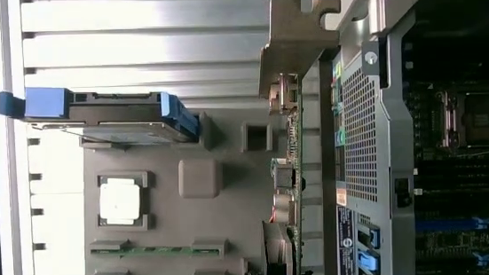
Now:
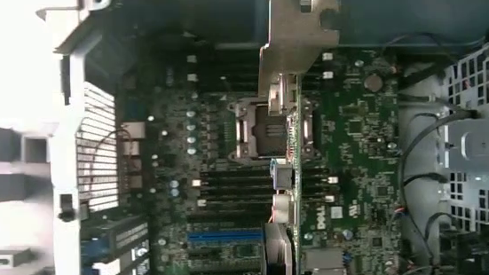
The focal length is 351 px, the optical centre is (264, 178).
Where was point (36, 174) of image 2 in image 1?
[234, 162]
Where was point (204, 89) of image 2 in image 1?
[414, 77]
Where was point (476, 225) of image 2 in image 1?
out of view
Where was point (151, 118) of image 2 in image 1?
hidden
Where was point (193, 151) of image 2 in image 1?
hidden
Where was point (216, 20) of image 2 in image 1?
[468, 6]
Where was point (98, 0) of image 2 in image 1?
out of view
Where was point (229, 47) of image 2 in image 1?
[439, 35]
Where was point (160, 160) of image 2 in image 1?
hidden
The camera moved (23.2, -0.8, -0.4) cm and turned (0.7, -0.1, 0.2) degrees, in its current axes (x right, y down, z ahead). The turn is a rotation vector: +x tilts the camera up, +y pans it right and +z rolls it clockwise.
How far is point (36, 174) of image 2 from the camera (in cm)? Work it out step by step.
Match in image 1: (234, 162)
Lens distortion: small
With the camera's turn undone = (234, 162) rotated by (-0.7, 0.1, -0.2) degrees = (235, 166)
Shift in x = 235 − 36 = 199 px
Pixels from centre = 235 − 264 = -29 px
Depth = (focal length × move right − pixels from centre × move ahead) ÷ shift = (351 × 23.2 − (-29) × (-0.4)) ÷ 199 = (8143.2 − 11.6) ÷ 199 = 8131.6 ÷ 199 = 40.9 cm
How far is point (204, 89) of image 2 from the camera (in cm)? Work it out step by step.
Match in image 1: (414, 77)
Lens distortion: small
With the camera's turn undone = (414, 77) rotated by (-0.7, 0.1, -0.2) degrees = (414, 81)
Shift in x = 414 − 204 = 210 px
Pixels from centre = 414 − 264 = 150 px
Depth = (focal length × move right − pixels from centre × move ahead) ÷ shift = (351 × 23.2 − 150 × (-0.4)) ÷ 210 = (8143.2 − (-60)) ÷ 210 = 8203.2 ÷ 210 = 39.1 cm
